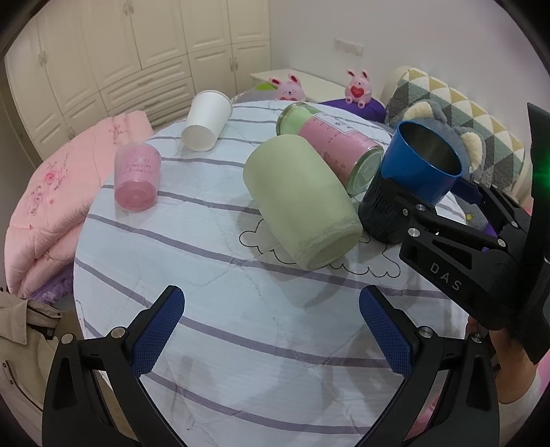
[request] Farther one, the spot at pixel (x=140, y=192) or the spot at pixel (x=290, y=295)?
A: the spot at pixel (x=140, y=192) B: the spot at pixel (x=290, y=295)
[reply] A
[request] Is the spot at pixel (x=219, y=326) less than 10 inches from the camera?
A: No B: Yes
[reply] B
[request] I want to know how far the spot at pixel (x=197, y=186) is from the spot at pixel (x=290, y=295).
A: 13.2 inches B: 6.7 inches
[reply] B
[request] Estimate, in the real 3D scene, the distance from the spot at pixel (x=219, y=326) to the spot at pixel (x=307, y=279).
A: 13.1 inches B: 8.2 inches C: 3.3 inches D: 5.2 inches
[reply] C
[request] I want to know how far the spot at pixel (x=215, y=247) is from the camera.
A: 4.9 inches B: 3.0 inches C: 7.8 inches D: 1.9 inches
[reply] C
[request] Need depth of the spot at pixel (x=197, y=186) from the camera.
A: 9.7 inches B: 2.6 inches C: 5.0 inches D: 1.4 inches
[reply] A
